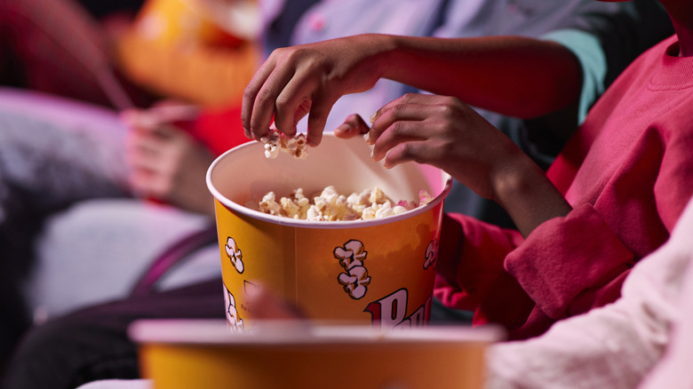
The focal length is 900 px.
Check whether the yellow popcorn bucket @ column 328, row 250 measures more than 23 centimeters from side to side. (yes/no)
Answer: No.
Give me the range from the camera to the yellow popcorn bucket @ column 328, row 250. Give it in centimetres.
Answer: 65.5 centimeters from the camera.
